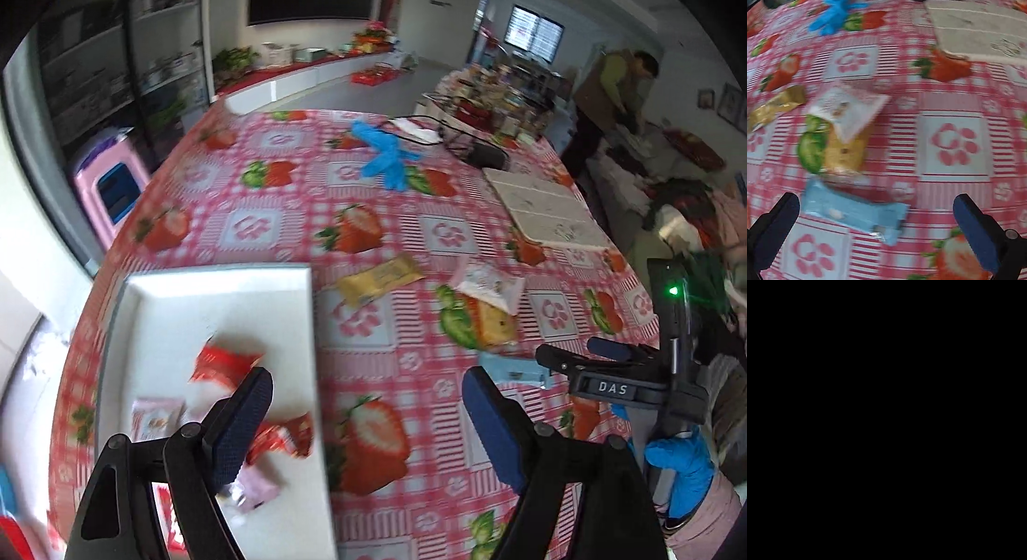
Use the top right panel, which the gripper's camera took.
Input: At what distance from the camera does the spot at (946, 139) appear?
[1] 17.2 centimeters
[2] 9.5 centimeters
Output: [1]
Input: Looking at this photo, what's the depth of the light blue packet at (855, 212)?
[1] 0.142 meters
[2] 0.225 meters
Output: [1]
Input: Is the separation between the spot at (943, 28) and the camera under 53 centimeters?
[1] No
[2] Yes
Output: [2]
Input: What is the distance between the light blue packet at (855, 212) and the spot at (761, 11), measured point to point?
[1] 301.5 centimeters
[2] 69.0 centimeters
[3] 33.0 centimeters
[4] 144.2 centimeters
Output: [2]
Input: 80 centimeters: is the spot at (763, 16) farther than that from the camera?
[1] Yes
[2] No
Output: [2]
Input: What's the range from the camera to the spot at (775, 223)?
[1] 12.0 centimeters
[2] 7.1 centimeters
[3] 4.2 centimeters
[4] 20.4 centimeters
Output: [2]
